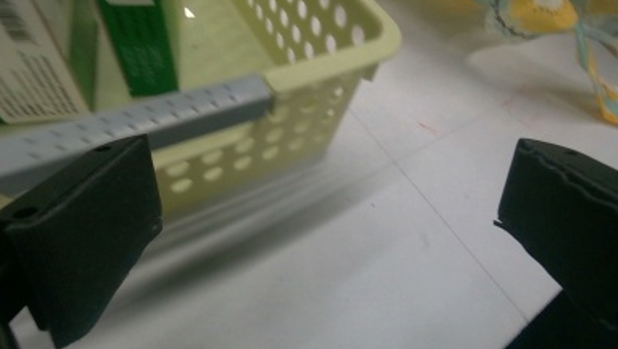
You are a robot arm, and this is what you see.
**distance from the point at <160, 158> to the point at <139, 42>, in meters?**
I get 0.075 meters.

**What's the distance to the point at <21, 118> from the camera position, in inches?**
I'd estimate 6.7 inches.

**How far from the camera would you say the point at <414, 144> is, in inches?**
Close to 8.8 inches.

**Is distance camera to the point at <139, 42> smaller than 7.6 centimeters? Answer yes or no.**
no

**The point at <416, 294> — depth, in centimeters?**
About 17.0 centimeters.

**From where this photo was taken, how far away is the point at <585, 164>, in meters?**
0.072 meters or so.

